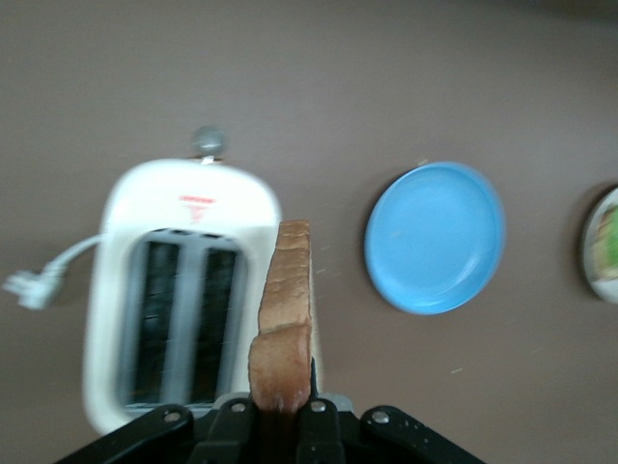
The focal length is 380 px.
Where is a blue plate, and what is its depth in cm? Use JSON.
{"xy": [435, 239], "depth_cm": 50.3}
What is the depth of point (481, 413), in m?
0.580
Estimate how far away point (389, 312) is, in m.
0.509
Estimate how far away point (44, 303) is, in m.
0.390
